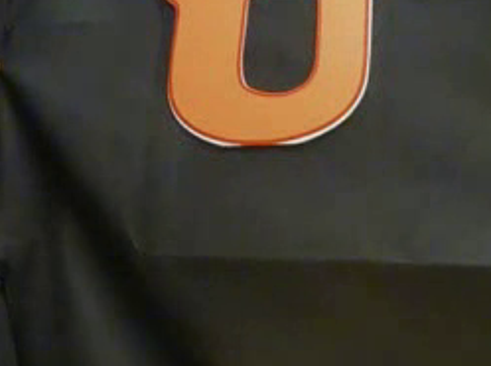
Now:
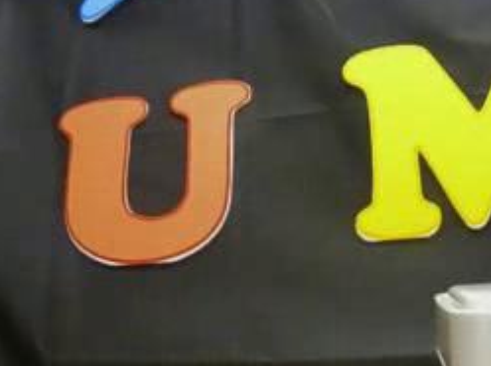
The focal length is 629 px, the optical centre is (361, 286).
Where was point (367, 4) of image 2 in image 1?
out of view
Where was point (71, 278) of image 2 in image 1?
[173, 160]
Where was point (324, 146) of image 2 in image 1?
[479, 27]
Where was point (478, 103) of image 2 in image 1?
out of view
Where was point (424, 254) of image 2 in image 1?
out of view
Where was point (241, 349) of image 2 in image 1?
[374, 251]
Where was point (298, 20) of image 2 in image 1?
out of view
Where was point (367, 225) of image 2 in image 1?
out of view
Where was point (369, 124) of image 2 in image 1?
out of view
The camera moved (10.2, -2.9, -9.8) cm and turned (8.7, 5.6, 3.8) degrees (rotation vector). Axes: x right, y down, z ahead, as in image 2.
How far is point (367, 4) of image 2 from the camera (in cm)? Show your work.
Match in image 1: out of view, so can't triangulate
Estimated depth ≈ 82.1 cm
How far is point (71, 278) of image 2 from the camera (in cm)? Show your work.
Match in image 1: (173, 160)
Lens distortion: too large to triangulate
Estimated depth ≈ 82.5 cm
